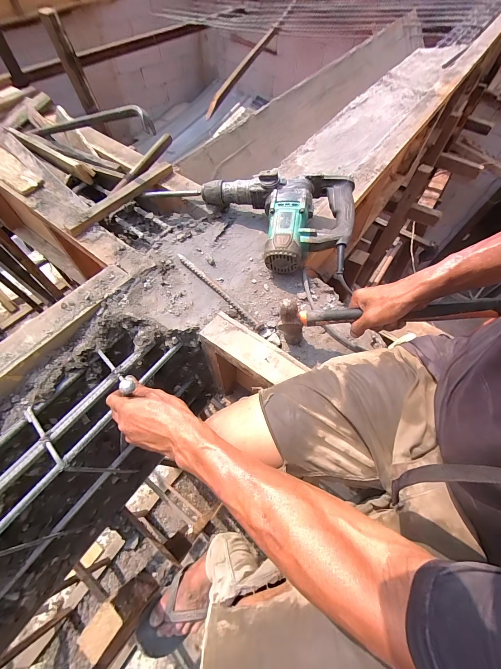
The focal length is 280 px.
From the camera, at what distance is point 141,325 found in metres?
0.57

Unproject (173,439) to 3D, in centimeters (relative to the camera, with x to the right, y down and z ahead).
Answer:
(-9.3, 12.6, 33.3)

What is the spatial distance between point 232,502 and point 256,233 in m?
0.60

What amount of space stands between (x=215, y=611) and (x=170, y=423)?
0.782ft

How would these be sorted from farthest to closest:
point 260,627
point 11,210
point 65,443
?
point 11,210, point 65,443, point 260,627

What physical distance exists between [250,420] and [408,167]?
5.158 ft

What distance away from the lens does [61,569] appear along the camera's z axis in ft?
2.13

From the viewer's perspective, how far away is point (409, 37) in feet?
5.56

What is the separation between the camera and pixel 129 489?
2.397 feet

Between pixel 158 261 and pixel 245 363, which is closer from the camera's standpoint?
pixel 245 363

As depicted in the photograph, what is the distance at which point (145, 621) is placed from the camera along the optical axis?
1.940ft

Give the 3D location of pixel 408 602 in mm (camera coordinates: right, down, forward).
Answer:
(100, 170, 175)

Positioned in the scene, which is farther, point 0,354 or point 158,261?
point 158,261

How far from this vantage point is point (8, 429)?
19.17 inches

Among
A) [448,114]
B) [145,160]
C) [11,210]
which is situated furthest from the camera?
[448,114]

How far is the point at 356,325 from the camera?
1.502 ft

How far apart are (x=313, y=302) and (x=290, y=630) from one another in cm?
50.5

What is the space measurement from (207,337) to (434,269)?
0.39m

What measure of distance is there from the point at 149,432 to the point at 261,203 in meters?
0.56

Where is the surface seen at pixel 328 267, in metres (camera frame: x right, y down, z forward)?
(0.301, -0.260, 1.068)

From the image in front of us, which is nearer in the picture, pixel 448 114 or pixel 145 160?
pixel 145 160

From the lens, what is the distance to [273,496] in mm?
257

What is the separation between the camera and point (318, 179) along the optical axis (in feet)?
2.06
